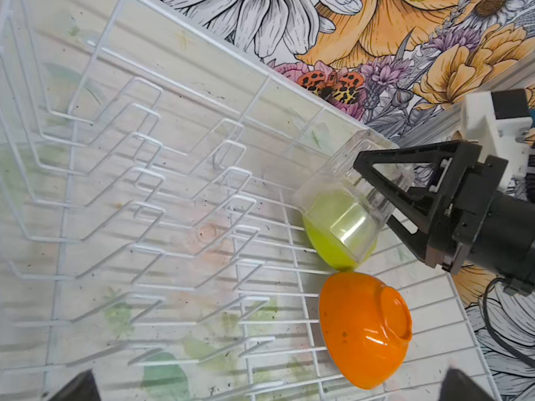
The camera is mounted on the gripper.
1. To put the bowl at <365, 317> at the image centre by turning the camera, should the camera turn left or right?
Right.
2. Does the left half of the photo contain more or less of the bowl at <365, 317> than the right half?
Less.
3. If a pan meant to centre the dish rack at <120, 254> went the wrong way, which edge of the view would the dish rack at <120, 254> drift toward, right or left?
Left.
